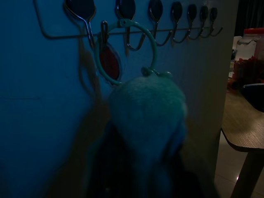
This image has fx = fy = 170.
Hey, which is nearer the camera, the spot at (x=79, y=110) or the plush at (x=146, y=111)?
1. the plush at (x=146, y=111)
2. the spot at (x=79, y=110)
1

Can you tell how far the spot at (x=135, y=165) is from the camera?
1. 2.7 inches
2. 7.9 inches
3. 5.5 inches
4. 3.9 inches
1

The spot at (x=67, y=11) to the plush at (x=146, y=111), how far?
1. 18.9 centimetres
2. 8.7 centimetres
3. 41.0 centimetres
2

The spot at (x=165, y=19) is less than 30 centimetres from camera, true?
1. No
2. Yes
2

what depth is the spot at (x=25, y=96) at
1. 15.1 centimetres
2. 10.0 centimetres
2

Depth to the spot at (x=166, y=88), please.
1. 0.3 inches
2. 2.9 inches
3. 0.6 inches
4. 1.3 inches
2

